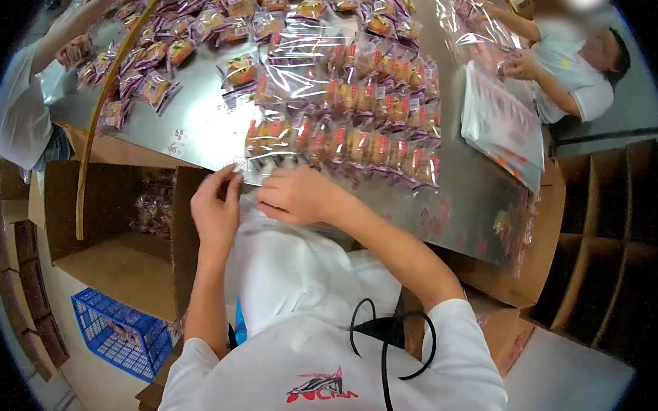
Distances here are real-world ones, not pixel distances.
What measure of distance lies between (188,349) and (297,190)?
1.039ft

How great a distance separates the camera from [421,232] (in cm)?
45.4

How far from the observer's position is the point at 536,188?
1.634ft

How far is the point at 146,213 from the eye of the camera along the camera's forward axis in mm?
824

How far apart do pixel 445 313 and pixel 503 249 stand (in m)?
0.418

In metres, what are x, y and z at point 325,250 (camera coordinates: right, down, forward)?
(-0.007, 0.101, 0.505)

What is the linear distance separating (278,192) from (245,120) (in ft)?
0.551

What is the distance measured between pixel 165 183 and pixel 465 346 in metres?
1.144

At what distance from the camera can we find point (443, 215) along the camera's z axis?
46.6 cm

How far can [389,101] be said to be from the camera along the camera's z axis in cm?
36.3

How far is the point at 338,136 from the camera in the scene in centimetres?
35.1

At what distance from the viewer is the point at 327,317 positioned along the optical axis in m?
0.443

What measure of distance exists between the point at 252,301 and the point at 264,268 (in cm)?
8.4

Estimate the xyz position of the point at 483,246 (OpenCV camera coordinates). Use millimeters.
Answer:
(409, 107, 494)

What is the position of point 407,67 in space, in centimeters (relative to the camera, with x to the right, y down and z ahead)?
(15.3, -27.1, 36.7)

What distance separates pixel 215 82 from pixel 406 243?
1.501 feet

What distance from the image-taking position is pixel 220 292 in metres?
0.324

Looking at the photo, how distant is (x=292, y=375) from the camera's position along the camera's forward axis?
0.258 m

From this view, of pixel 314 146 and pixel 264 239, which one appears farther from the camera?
pixel 264 239
